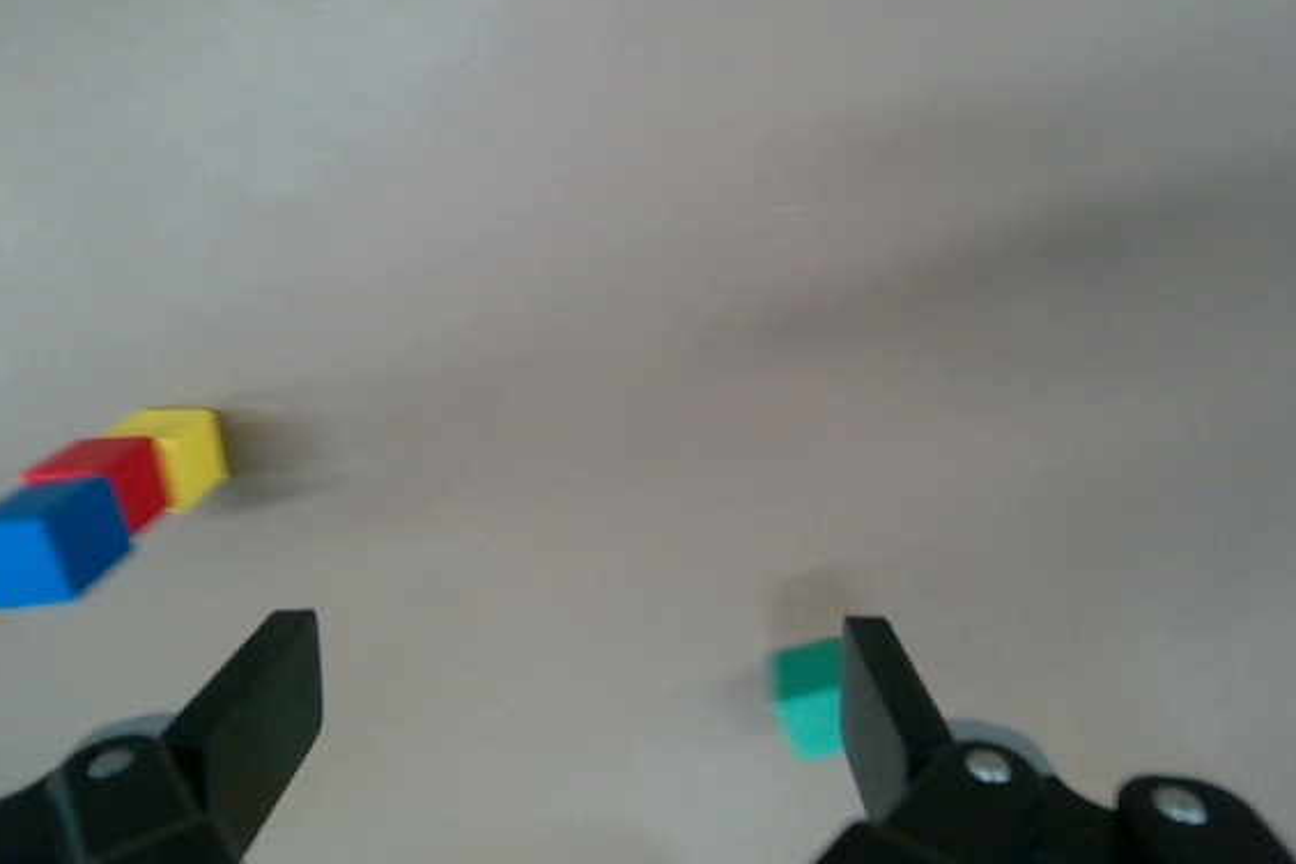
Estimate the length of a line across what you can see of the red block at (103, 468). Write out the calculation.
Physical size ≈ 6.3 cm
Edges: (62, 448), (165, 499)
Size in pixels = √((165 − 62)² + (499 − 448)²) = 115 px
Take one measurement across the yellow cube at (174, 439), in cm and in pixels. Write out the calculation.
Physical size ≈ 6.4 cm
Edges: (150, 410), (214, 486)
Size in pixels = √((214 − 150)² + (486 − 410)²) = 99 px
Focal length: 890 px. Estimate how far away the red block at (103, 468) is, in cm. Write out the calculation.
Distance from the camera = focal length × physical size ÷ size in pixels = 890 × 6.3 ÷ 115 = 48.8 cm
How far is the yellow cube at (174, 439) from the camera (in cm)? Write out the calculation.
Distance from the camera = focal length × physical size ÷ size in pixels = 890 × 6.4 ÷ 99 = 57.5 cm
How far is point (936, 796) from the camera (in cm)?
10.1
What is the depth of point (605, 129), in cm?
50.2
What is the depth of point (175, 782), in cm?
10.7
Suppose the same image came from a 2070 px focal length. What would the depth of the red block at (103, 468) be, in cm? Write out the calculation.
Distance from the camera = focal length × physical size ÷ size in pixels = 2070 × 6.3 ÷ 115 = 113.4 cm
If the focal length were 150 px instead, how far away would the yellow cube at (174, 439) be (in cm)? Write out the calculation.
Distance from the camera = focal length × physical size ÷ size in pixels = 150 × 6.4 ÷ 99 = 9.7 cm
